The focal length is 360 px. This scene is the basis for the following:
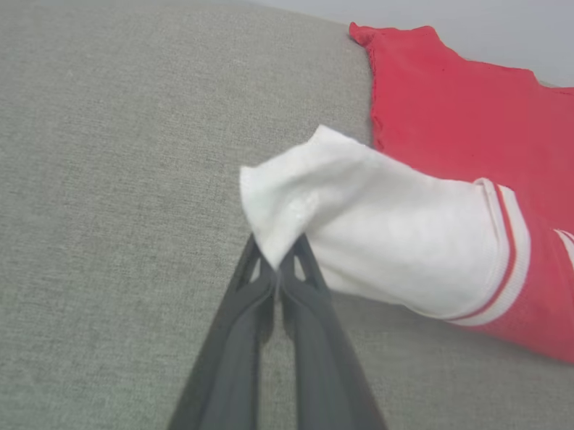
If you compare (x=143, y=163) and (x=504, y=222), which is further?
(x=143, y=163)

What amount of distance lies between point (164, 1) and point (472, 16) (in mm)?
515

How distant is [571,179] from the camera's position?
0.960ft

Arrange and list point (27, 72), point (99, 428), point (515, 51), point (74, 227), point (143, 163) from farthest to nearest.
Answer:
point (515, 51), point (27, 72), point (143, 163), point (74, 227), point (99, 428)

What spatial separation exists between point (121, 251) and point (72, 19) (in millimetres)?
248

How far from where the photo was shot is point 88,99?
232 millimetres

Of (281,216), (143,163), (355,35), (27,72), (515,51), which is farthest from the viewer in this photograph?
(515,51)

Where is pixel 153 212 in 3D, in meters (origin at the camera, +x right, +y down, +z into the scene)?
(-0.071, -0.002, 0.188)

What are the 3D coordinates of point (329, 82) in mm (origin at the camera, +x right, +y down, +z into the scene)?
(37, -117, 308)

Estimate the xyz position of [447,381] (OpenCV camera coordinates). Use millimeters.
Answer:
(80, 83, 175)

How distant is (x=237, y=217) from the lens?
7.73 inches

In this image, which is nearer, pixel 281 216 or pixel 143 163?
pixel 281 216

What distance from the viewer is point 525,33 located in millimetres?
601

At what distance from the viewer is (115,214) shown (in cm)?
18.3

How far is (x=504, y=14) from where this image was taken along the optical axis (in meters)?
0.58

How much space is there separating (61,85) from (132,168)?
0.307 ft

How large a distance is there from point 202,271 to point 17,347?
8.0 cm

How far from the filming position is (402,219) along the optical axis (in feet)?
0.38

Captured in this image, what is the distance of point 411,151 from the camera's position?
0.855 feet

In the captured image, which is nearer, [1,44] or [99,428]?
[99,428]

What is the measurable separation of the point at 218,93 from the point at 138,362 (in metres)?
0.19

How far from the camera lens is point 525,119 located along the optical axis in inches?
13.54

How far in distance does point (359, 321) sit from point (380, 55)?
27.7 cm
